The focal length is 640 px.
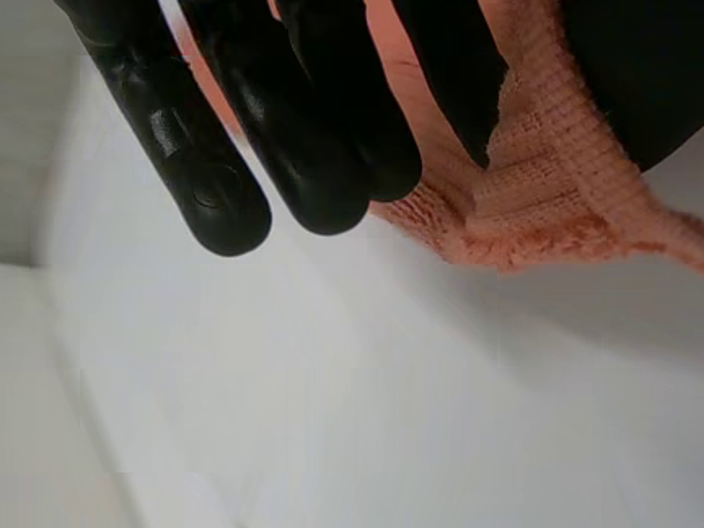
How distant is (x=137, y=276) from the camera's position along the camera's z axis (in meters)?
0.48

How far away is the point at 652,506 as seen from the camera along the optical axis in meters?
0.17

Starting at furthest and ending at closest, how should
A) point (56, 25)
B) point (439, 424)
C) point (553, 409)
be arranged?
point (56, 25) → point (439, 424) → point (553, 409)

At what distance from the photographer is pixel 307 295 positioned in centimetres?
30.0

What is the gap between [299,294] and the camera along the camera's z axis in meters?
0.30

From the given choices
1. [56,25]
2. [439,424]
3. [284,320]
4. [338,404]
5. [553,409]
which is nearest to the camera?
[553,409]

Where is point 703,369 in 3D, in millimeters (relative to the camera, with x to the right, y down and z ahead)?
(91, 27, 161)

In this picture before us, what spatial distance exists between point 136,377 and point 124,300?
0.230ft

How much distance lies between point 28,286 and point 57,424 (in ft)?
0.82

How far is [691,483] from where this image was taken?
0.521ft

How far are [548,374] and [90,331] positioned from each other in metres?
0.46

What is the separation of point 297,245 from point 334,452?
99 mm

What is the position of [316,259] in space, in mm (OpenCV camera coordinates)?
(-16, -2, 297)

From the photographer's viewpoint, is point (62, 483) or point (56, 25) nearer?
point (62, 483)

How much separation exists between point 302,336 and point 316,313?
0.047 feet

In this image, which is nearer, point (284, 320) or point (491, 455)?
point (491, 455)

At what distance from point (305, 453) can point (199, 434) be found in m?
0.10

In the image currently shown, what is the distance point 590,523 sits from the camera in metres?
0.18

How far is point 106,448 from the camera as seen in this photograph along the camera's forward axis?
47.6 cm

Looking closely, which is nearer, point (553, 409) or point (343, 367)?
point (553, 409)

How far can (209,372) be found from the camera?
14.45 inches

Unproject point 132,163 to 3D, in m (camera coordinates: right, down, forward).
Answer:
(-0.180, -0.083, 0.535)

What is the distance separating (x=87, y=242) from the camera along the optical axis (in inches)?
24.13
